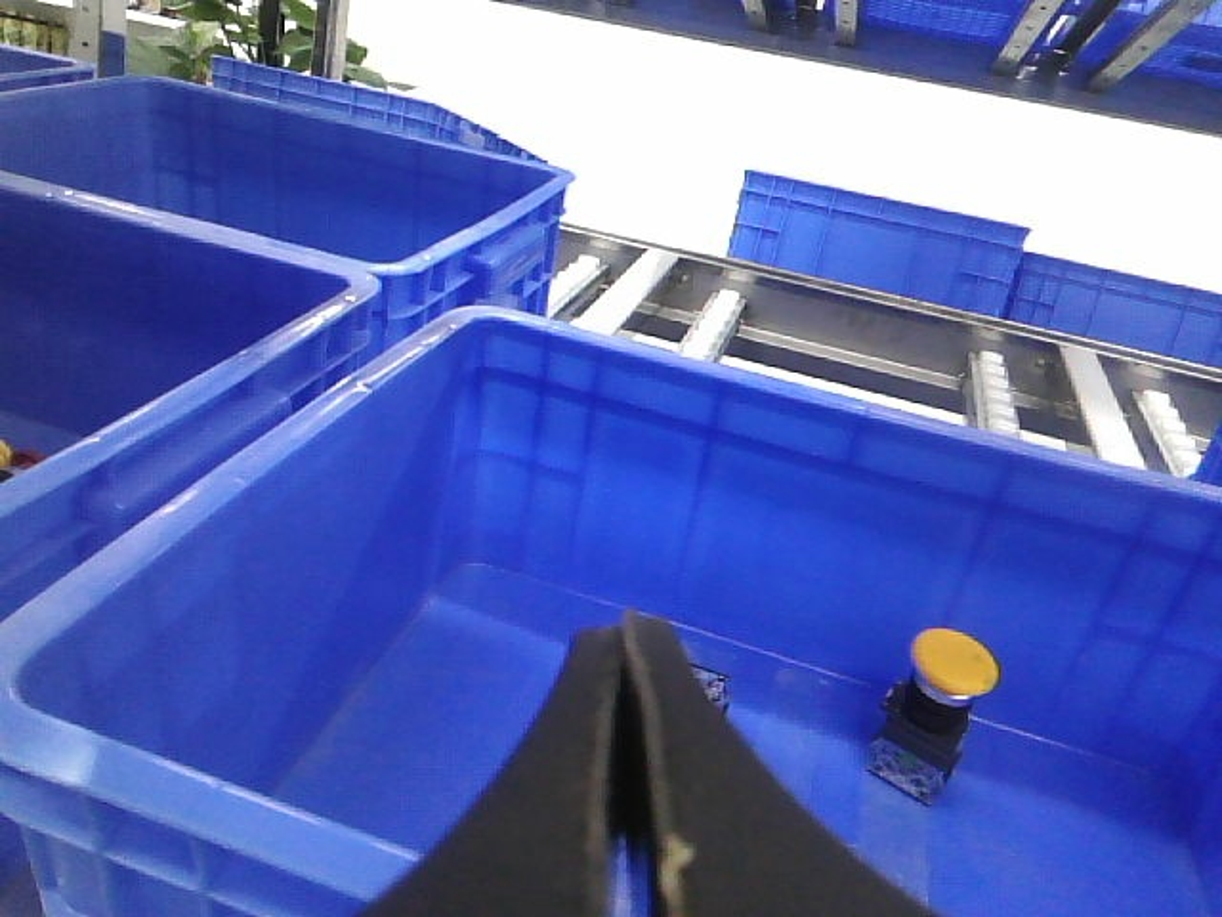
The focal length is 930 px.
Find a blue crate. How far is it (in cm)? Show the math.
Location: (951, 258)
Endpoints: (737, 212), (1013, 272)
Size in pixels = √((1013 - 737)² + (272 - 212)²) = 282 px
Real size ≈ 34.3 cm
Depth = focal length × real size / size in pixels = 930 × 34.3 / 282 = 113.1 cm
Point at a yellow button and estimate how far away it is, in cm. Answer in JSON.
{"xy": [951, 660], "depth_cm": 40.6}
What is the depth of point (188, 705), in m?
0.311
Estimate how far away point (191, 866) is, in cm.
22.5
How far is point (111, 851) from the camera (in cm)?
22.6
